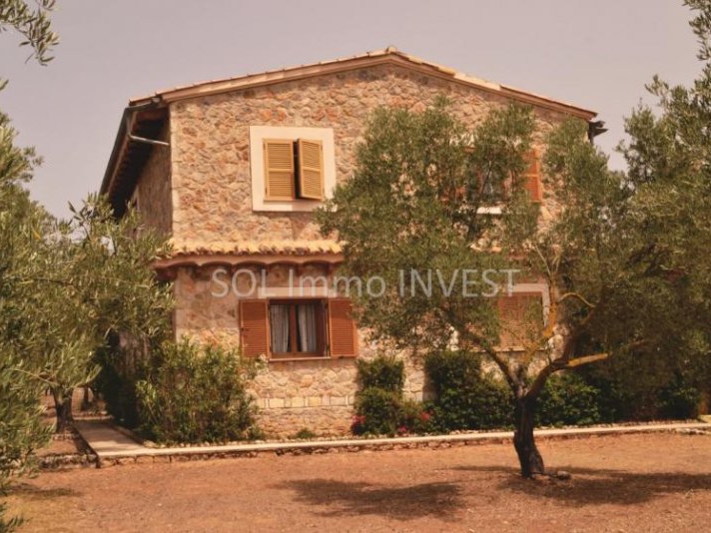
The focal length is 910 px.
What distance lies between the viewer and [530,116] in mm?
11515

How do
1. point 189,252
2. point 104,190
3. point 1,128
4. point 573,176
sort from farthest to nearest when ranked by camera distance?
point 104,190 > point 189,252 > point 573,176 > point 1,128

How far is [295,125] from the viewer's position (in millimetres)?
17930

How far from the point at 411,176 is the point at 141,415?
8041 millimetres

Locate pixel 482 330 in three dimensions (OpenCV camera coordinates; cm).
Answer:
(148, 75, 1054)

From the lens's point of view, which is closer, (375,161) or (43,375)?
(43,375)

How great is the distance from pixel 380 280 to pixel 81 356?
458cm

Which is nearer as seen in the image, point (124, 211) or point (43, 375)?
point (43, 375)

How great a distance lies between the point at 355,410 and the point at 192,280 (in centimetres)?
394

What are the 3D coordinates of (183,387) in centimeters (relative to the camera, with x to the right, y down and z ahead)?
(-303, 213, 1589)

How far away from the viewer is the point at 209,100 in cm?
1745

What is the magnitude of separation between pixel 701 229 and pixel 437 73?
33.8 ft

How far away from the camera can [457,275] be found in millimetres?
9937

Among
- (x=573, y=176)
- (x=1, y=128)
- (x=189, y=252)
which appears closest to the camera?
(x=1, y=128)

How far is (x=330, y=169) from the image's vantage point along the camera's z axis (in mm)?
17997

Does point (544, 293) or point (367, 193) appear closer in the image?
point (367, 193)

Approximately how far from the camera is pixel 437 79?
62.6 ft

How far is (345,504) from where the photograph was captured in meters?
10.9

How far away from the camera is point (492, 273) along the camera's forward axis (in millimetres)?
10151

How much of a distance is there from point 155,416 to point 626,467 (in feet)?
26.0

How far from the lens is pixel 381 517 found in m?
9.97

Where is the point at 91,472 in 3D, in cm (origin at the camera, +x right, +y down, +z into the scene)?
(-398, 311, 1363)

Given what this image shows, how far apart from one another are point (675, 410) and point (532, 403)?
8.35m
